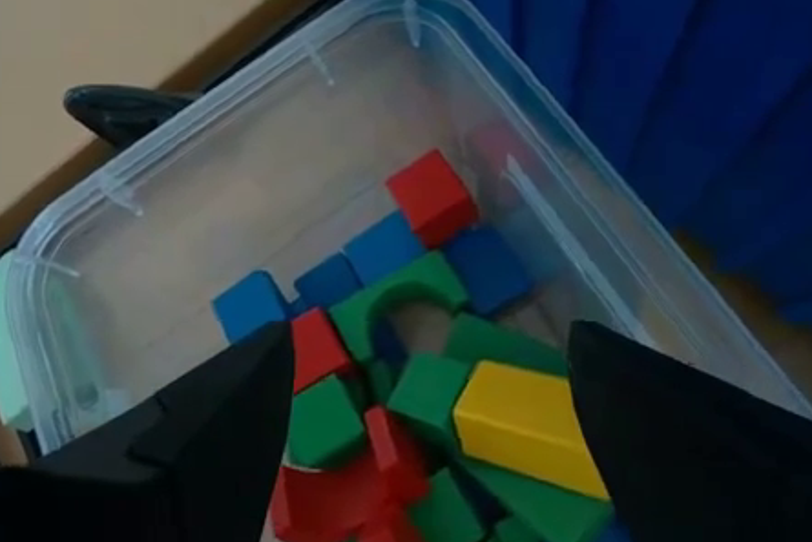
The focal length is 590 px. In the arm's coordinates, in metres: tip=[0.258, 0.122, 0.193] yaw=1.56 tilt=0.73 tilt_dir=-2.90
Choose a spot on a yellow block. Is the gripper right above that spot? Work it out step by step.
Yellow block: pixel (530, 429)
Where the gripper would land: (488, 408)
Offset right in the picture ≈ 0.015 m
Offset up in the picture ≈ -0.008 m
Picture right, in the arm's axes = (cos(yaw), sin(yaw)) = (cos(1.56), sin(1.56)) = (0.011, 1.000)
Picture up, in the arm's axes = (-sin(yaw), cos(yaw)) = (-1.000, 0.011)
Move = offset right × picture right + offset up × picture up = 0.015 × (0.011, 1.000) + (-0.008) × (-1.000, 0.011) = (0.008, 0.015) m
Target = tip + move = (0.258, 0.122) + (0.008, 0.015) = (0.266, 0.137) m
Distance to move = √(0.008² + 0.015²) = 0.017 m
Lined up (within 0.02 m)? 0.017 < 0.02, so yes
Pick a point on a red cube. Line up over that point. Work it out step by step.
Red cube: pixel (433, 196)
Where the gripper would land: (488, 408)
Offset right in the picture ≈ -0.020 m
Offset up in the picture ≈ 0.096 m
Picture right, in the arm's axes = (cos(yaw), sin(yaw)) = (cos(1.56), sin(1.56)) = (0.011, 1.000)
Picture up, in the arm's axes = (-sin(yaw), cos(yaw)) = (-1.000, 0.011)
Move = offset right × picture right + offset up × picture up = -0.020 × (0.011, 1.000) + 0.096 × (-1.000, 0.011) = (-0.096, -0.019) m
Target = tip + move = (0.258, 0.122) + (-0.096, -0.019) = (0.162, 0.103) m
Distance to move = √((-0.096)² + (-0.019)²) = 0.098 m
Lined up to begin with (within 0.02 m)? 0.098 ≥ 0.02, so no
